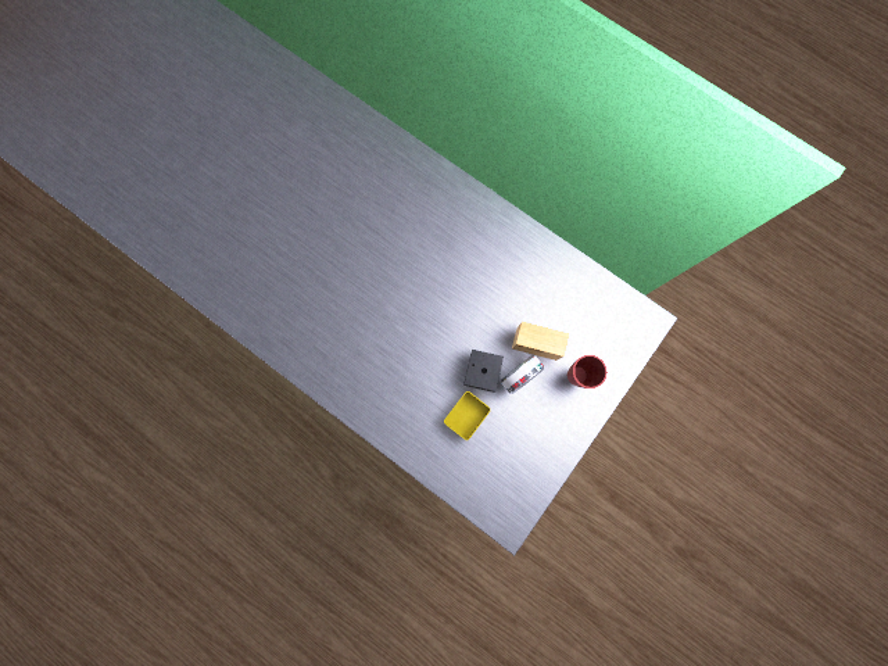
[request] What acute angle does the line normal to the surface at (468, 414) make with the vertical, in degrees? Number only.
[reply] 0
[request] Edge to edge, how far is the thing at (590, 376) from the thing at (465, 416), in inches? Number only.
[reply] 6.4
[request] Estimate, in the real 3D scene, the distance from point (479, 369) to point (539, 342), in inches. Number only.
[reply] 4.9
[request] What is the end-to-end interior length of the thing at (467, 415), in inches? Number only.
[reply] 2.9
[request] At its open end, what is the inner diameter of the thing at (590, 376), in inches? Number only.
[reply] 2.2
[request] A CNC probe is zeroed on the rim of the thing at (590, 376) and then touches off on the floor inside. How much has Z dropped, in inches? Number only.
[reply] 3.6
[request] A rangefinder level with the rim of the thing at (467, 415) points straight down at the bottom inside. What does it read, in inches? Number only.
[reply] 1.0
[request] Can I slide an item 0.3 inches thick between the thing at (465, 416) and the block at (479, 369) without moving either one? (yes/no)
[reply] Yes
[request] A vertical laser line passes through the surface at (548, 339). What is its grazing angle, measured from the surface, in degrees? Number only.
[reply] 90
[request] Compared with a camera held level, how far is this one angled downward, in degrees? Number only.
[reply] 81
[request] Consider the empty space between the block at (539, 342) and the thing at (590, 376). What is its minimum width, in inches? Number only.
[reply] 0.8
